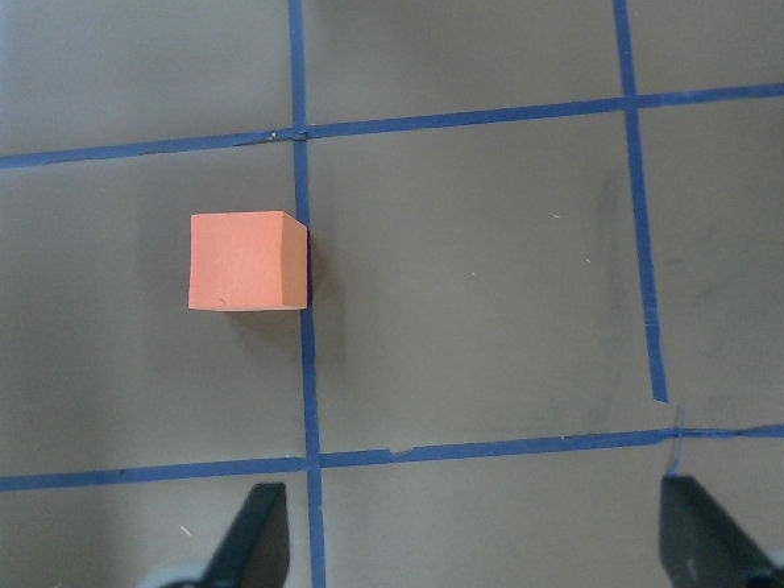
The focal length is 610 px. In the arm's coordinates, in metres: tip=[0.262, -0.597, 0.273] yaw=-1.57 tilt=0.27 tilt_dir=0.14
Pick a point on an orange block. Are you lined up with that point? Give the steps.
Orange block: at (247, 255)
Spot straight below the gripper: (461, 419)
Gap right in the image: about -0.133 m
Gap up in the image: about 0.107 m
Image right, in the arm's axes = (cos(yaw), sin(yaw)) = (cos(-1.57), sin(-1.57)) = (0.001, -1.000)
Image up, in the arm's axes = (-sin(yaw), cos(yaw)) = (1.000, 0.001)
Move = gap right * image right + gap up * image up = -0.133 * (0.001, -1.000) + 0.107 * (1.000, 0.001) = (0.107, 0.133) m
Target = tip + move = (0.262, -0.597) + (0.107, 0.133) = (0.369, -0.464) m
Distance to move = sqrt(0.107^2 + 0.133^2) = 0.171 m
Lined up (within 0.02 m)? 0.171 >= 0.02, so no
